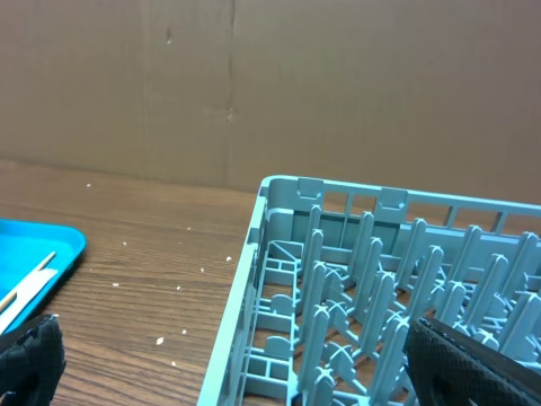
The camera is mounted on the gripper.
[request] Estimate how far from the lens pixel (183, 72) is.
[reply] 57.0 centimetres.
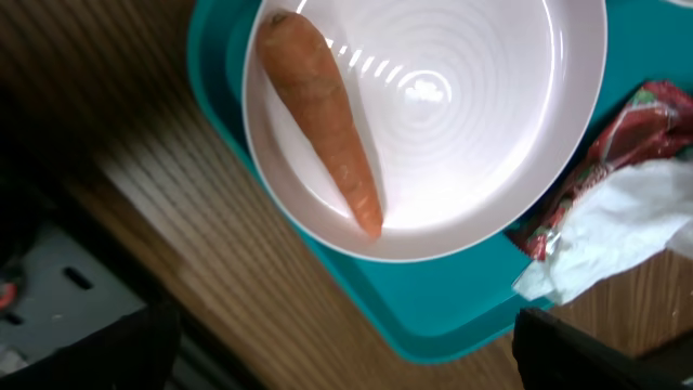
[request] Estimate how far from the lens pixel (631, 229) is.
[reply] 22.0 centimetres.
